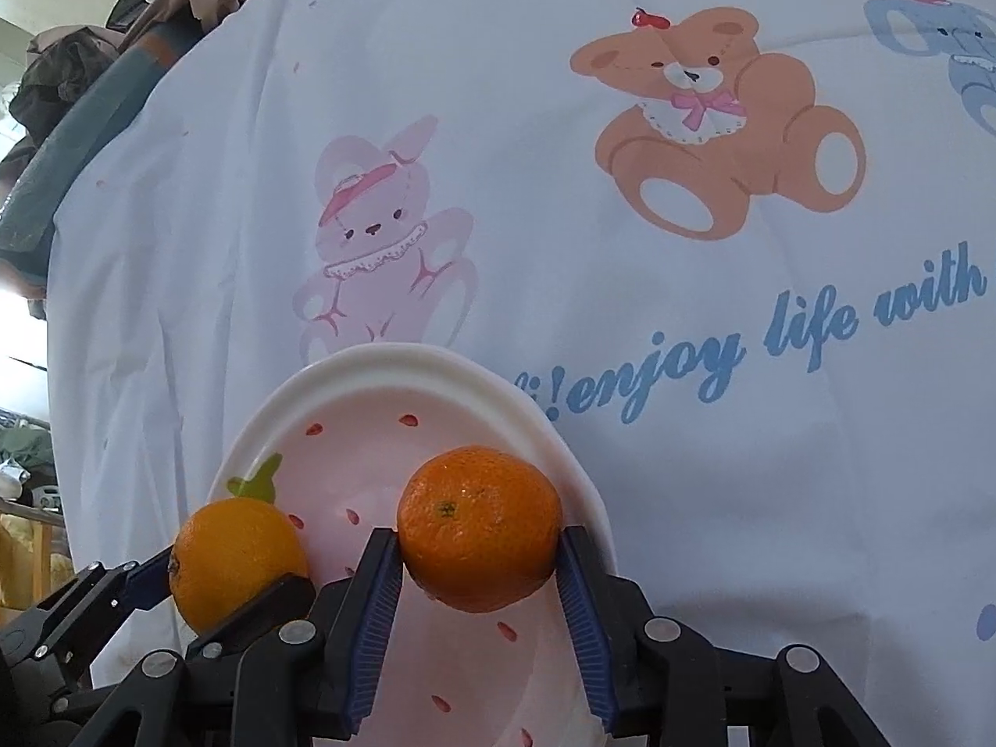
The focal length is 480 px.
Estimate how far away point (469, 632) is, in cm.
15.5
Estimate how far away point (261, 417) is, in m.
0.20
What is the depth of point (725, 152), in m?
0.14
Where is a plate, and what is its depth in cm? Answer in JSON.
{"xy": [480, 740], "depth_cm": 13.8}
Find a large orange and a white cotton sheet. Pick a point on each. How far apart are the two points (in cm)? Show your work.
Large orange: pixel (476, 514), depth: about 10.5 cm
White cotton sheet: pixel (815, 535), depth: about 10.1 cm
Offset in the image plane: about 8.9 cm
Depth offset = 10.5 - 10.1 = 0.4 cm
Total distance = sqrt(offset in the image plane^2 + depth offset^2) = sqrt(8.9^2 + 0.4^2) = 8.9 cm
